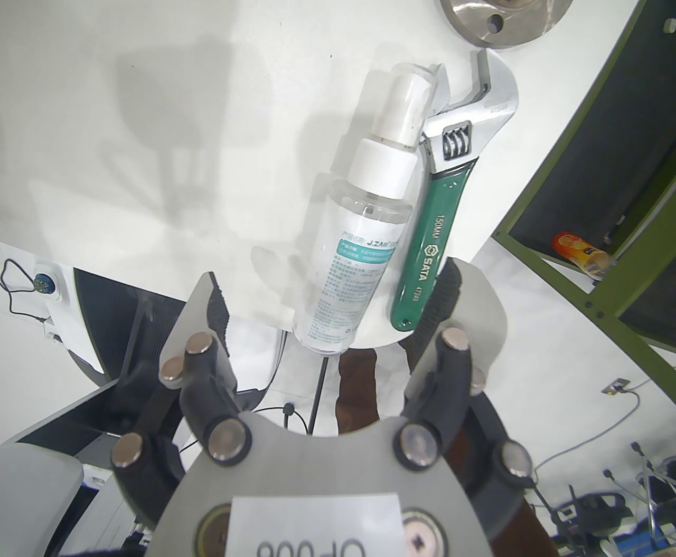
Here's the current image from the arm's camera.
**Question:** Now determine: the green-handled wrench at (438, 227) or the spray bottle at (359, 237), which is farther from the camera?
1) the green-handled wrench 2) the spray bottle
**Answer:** 1

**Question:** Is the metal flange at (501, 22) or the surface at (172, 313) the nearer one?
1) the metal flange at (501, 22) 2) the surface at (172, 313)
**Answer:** 1

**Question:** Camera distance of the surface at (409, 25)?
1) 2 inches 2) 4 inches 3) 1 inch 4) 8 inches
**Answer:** 2

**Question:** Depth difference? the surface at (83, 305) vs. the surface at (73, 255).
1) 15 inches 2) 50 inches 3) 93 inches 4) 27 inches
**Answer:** 1

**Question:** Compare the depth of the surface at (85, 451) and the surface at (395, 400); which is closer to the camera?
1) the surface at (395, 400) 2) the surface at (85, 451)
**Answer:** 2

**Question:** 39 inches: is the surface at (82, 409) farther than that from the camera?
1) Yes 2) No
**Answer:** 2

